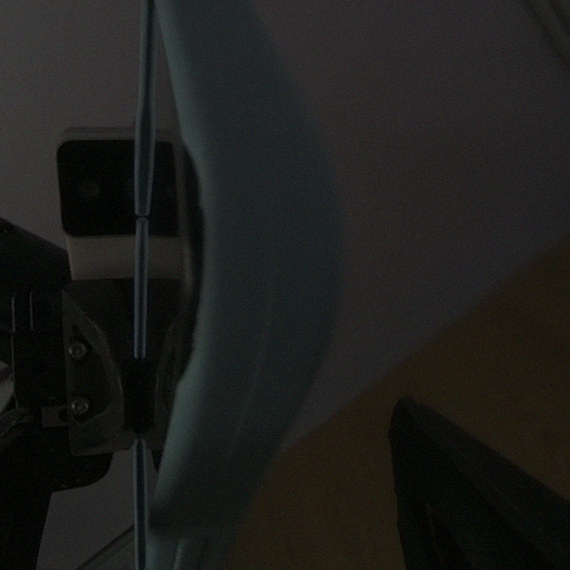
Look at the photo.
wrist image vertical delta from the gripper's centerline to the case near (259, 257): up 5.2cm
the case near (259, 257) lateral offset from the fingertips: right 0.3cm
